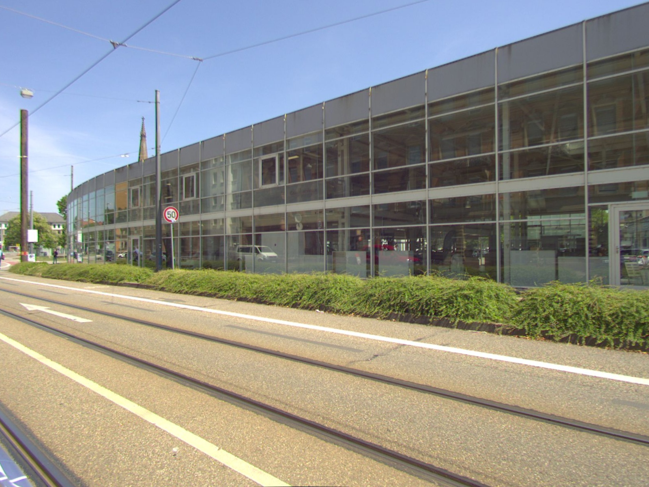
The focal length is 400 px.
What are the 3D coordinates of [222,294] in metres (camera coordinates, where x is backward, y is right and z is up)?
(-12.24, -3.13, -1.50)

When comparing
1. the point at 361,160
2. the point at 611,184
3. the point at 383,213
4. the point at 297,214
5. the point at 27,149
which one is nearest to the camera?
the point at 611,184

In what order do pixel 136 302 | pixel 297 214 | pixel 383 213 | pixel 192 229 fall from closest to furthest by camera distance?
1. pixel 136 302
2. pixel 297 214
3. pixel 383 213
4. pixel 192 229

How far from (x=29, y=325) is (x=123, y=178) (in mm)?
21940

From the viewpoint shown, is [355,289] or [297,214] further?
[297,214]

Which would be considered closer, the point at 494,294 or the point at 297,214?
the point at 494,294

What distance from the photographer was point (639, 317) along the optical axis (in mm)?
6184

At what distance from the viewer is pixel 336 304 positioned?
9.58 m

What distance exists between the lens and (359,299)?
9.29m

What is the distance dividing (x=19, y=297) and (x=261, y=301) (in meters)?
8.84

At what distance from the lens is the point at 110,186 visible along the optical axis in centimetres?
2896

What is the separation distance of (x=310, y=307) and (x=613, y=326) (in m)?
5.90

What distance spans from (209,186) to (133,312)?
12.6 meters

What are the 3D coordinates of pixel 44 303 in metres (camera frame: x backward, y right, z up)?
(-11.49, -8.20, -1.71)

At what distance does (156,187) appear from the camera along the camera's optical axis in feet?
86.6

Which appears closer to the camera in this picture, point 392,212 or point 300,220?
point 300,220

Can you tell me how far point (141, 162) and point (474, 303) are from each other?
23.8 m

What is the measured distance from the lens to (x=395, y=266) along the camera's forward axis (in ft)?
47.7

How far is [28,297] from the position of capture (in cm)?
1290

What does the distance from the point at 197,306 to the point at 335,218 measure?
26.5ft

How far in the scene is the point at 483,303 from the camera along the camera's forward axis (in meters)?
7.70

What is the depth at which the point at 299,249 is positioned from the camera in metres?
17.5

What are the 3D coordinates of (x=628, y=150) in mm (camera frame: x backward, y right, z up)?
(-22175, 16075, 4775)
